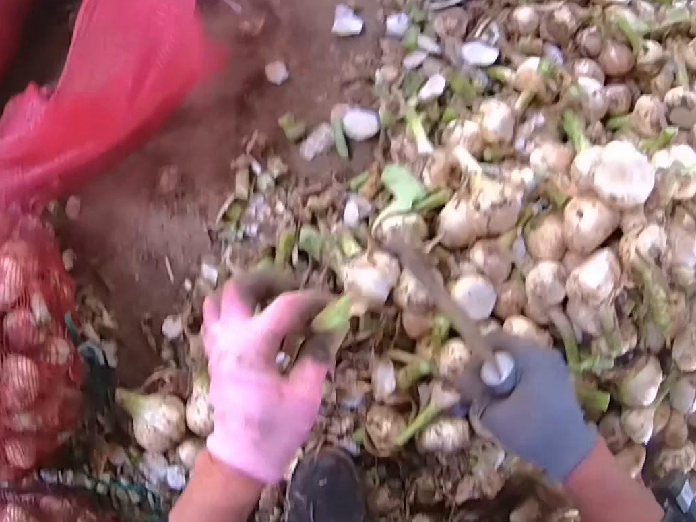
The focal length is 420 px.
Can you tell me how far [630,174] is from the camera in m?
0.286

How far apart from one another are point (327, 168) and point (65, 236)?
14.68 inches

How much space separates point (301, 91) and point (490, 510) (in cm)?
57.7

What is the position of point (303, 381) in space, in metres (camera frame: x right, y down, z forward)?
(-0.027, 0.074, 0.245)

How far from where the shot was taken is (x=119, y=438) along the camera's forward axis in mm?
436

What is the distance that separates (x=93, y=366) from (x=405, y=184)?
1.421 ft

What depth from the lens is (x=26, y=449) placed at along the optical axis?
1.029 ft

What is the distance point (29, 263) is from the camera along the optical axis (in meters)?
0.341

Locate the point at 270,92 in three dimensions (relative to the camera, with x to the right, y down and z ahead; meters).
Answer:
(-0.097, -0.216, 0.492)

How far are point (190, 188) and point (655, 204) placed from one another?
51.3 cm

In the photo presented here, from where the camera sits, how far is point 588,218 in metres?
0.329

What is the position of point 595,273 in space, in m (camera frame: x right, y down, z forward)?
(0.219, 0.010, 0.319)

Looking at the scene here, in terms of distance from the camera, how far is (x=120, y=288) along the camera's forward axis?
0.467 meters

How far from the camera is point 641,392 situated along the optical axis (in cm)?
33.5

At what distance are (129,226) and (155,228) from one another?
3.8 centimetres

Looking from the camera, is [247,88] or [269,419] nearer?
[269,419]

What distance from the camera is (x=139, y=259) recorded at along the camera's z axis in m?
0.470

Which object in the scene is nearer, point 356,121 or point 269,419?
point 269,419

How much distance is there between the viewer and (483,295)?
384 mm

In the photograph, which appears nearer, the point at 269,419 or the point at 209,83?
the point at 269,419

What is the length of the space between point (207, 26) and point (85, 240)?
34.4cm
